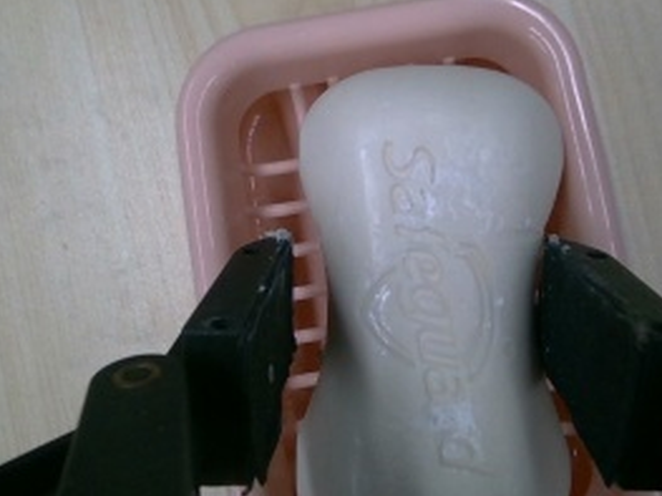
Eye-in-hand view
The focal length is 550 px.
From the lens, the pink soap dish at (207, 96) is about 0.112 meters away.
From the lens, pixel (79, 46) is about 0.150 meters away.
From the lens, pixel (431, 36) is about 0.110 meters away.
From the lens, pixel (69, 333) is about 0.147 meters away.
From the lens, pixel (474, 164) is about 0.078 meters away.
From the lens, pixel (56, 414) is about 0.146 meters away.
